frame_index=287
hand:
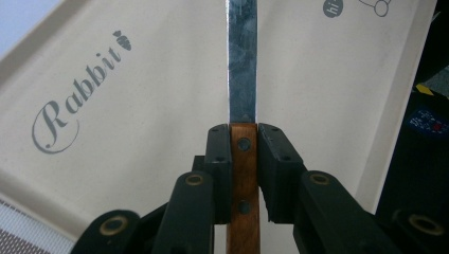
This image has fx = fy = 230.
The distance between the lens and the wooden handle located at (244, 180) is 91 mm.
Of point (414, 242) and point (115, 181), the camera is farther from point (115, 181).
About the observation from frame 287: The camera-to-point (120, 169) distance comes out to 150 mm.
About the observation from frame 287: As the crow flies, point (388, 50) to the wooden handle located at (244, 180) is 206 mm.
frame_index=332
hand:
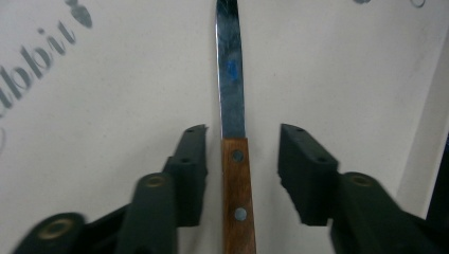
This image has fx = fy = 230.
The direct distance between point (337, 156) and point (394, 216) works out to 84 mm.
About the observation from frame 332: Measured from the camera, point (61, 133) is 109 mm away.
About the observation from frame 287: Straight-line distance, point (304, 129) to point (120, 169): 134 mm.
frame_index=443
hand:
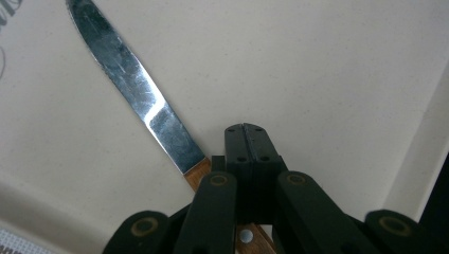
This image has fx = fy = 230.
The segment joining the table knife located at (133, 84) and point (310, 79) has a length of 88 mm.
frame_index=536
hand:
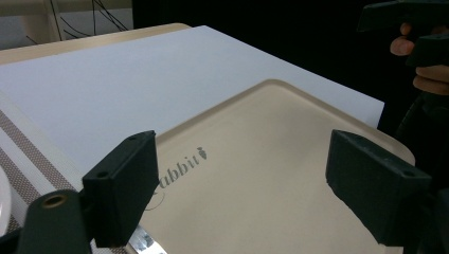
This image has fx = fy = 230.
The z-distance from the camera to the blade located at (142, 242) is 191 mm.
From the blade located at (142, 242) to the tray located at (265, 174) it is 149 mm.
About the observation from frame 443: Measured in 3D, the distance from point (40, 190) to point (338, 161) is 140 mm.
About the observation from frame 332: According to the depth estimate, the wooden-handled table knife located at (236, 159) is 98 mm from the camera.
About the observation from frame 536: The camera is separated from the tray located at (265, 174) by 275 mm.
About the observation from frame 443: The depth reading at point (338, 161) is 119 mm.
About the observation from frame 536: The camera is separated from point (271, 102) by 405 mm.
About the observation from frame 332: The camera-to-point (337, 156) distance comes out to 135 mm.
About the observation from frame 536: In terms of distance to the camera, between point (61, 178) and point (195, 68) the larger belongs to point (195, 68).
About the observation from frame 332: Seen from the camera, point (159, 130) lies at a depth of 118 mm.
